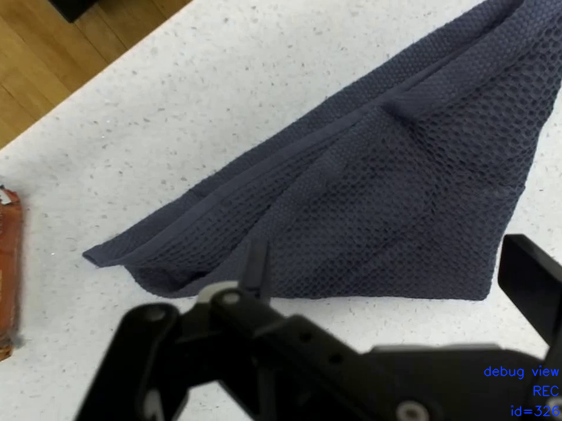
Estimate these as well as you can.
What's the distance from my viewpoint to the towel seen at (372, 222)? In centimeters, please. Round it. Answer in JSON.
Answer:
{"result_cm": 28}
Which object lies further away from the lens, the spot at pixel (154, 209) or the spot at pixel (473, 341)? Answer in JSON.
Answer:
{"result": "spot at pixel (473, 341)"}
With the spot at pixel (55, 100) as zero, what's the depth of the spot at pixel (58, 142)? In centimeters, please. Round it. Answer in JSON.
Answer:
{"result_cm": -83}
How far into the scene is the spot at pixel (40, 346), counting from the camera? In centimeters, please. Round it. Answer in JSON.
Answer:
{"result_cm": 31}
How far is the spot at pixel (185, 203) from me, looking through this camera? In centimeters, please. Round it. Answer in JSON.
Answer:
{"result_cm": 27}
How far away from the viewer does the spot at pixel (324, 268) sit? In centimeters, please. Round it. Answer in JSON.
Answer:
{"result_cm": 29}
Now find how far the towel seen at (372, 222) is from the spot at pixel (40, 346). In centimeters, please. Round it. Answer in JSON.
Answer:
{"result_cm": 25}
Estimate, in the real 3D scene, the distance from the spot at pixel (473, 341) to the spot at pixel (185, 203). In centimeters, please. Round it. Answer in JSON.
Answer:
{"result_cm": 26}
